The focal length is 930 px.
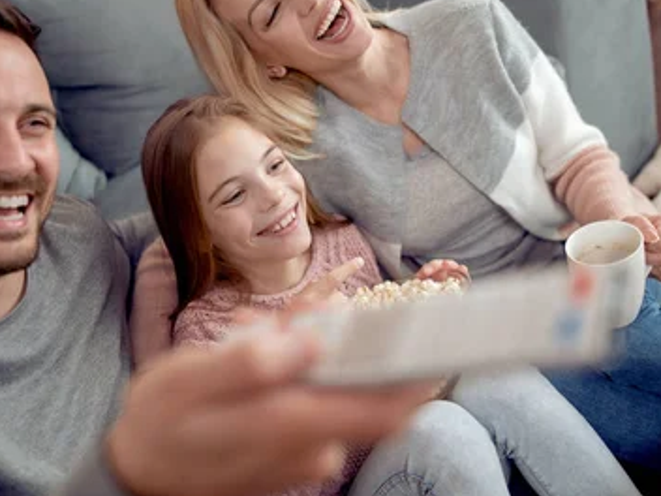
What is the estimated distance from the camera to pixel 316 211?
1325 millimetres

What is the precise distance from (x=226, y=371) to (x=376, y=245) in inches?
35.6

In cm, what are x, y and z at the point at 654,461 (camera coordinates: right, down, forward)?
(45, 29, 130)

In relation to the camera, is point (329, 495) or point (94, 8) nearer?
point (329, 495)

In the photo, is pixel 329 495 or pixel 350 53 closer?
pixel 329 495

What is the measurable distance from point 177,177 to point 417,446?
439 millimetres

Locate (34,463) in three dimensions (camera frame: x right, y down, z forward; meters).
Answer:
(-0.31, 0.22, 0.95)

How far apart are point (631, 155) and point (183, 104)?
4.11 ft

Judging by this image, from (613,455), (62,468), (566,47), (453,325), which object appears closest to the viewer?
(453,325)

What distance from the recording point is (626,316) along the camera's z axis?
1060mm

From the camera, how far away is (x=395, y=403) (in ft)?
1.67

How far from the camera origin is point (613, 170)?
1.40 meters

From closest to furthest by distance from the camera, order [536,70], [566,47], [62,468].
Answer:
1. [62,468]
2. [536,70]
3. [566,47]

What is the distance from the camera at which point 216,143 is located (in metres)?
1.15

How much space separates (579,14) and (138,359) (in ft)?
3.91

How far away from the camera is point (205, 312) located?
1.16 metres

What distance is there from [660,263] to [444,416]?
0.47m

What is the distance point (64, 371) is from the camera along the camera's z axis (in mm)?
1049

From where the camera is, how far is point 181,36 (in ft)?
5.47

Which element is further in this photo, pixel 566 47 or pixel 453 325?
pixel 566 47

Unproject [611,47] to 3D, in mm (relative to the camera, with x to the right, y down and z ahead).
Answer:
(588, -420, 1987)

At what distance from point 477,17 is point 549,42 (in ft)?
1.78

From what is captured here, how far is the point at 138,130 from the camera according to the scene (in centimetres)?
165
